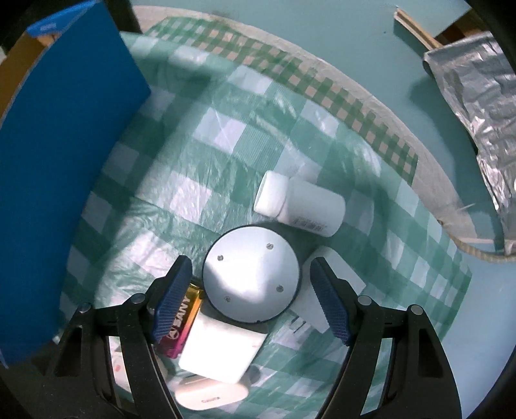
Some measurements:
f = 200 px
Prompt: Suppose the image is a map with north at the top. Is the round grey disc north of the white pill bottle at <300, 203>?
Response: No

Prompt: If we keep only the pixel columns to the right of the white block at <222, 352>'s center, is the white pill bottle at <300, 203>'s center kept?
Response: Yes

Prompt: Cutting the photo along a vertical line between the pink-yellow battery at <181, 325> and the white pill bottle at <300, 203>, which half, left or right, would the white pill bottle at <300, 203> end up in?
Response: Right

